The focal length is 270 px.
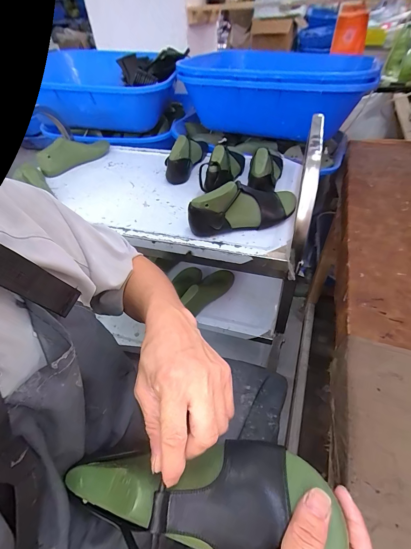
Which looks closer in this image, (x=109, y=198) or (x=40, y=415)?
(x=40, y=415)

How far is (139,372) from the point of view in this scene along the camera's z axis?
235 millimetres

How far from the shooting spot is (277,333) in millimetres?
688

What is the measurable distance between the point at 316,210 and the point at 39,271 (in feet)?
3.005

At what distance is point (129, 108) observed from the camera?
907mm

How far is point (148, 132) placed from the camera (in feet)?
3.541

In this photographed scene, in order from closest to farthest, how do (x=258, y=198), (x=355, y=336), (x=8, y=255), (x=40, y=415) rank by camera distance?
(x=8, y=255)
(x=40, y=415)
(x=355, y=336)
(x=258, y=198)

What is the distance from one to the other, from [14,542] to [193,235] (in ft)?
1.602

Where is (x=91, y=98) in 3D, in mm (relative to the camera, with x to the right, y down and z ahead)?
(-375, -579, 901)

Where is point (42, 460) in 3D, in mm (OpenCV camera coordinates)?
(-127, 145, 213)

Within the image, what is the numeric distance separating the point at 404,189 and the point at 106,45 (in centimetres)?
149.1

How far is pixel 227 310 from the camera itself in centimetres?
82.2

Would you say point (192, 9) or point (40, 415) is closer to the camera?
point (40, 415)

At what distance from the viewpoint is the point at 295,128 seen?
32.61 inches

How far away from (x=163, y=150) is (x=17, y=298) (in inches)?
31.46

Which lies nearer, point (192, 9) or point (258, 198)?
point (258, 198)

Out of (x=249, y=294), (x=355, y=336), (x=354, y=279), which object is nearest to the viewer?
(x=355, y=336)

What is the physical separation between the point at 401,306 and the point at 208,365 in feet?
1.331

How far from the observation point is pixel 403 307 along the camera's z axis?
0.460m

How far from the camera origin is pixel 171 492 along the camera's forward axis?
0.209 m

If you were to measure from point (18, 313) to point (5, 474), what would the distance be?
0.109 meters

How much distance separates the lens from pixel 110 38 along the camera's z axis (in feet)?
4.285

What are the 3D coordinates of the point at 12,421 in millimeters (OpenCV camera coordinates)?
(-142, 108, 201)
